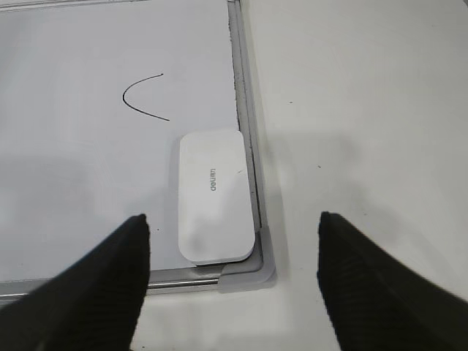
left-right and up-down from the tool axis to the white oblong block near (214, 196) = left by 12 mm; down by 85 mm
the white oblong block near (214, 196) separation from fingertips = 195 mm
